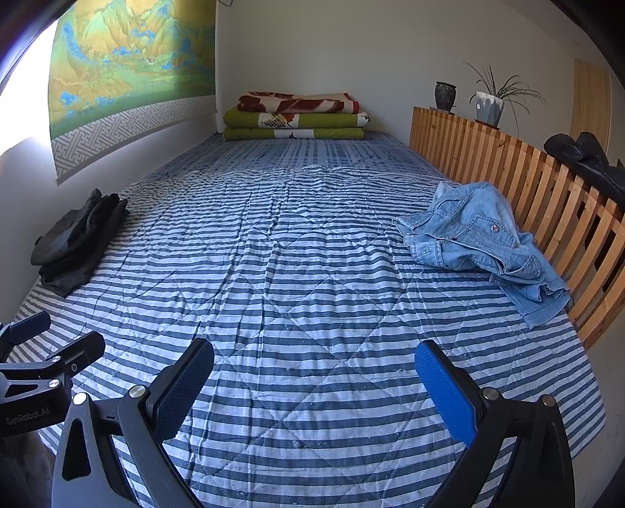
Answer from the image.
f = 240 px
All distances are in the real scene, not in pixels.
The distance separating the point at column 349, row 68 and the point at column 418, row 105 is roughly 61 centimeters.
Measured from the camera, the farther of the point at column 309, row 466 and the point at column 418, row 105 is the point at column 418, row 105.
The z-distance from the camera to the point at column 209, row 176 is 76 centimeters.
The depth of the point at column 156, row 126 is 85 centimeters.
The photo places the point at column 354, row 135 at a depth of 125 centimeters.
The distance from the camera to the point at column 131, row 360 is 25 centimeters.
